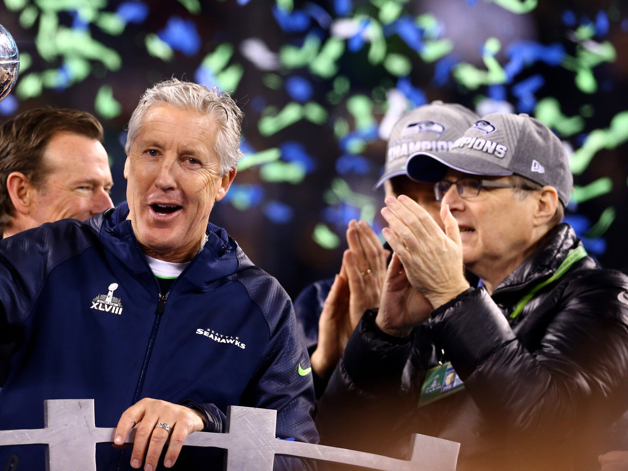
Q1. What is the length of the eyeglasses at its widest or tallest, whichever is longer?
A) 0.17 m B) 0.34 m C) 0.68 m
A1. A) 0.17 m

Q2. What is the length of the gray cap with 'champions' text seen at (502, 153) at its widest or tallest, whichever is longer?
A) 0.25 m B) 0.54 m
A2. A) 0.25 m

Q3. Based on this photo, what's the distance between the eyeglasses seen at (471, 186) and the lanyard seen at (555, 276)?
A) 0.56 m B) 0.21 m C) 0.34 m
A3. B) 0.21 m

